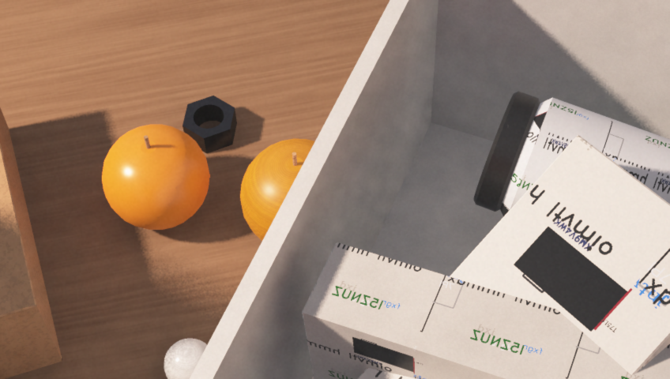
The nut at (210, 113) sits 801 millimetres from the camera.
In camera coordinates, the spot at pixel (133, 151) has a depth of 717 millimetres.
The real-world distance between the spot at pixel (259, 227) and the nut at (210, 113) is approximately 125 millimetres.
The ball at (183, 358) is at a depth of 669 millimetres.
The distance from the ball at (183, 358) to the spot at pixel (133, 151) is 132 millimetres.
